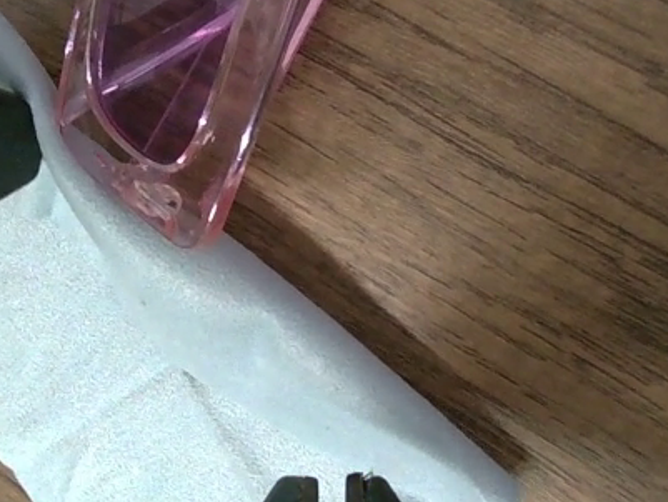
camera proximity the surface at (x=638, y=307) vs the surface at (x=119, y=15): surface at (x=638, y=307)
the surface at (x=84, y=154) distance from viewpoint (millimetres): 120
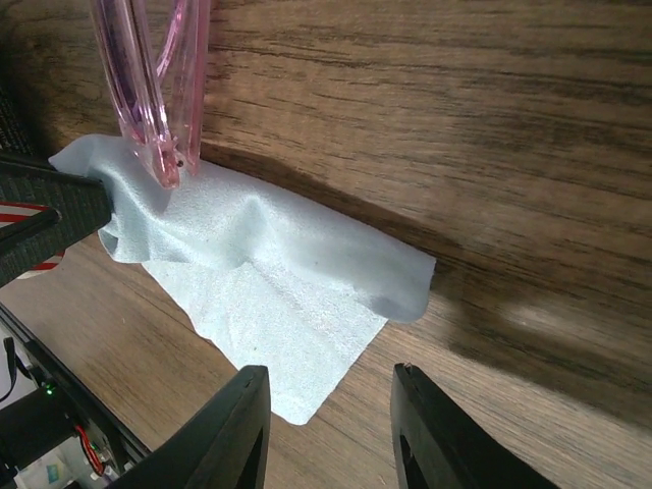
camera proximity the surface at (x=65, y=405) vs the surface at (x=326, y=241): surface at (x=326, y=241)
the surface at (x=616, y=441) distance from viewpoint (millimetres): 85
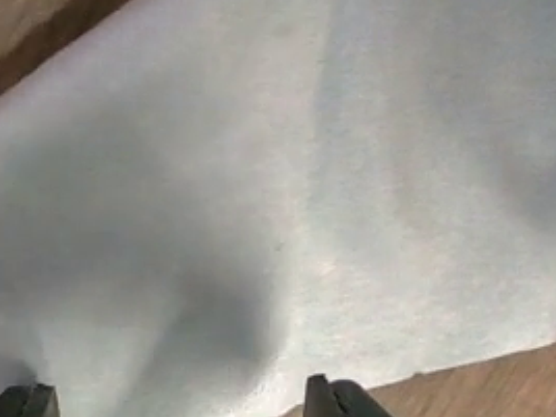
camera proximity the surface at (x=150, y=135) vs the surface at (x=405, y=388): surface at (x=150, y=135)
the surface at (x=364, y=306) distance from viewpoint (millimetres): 114
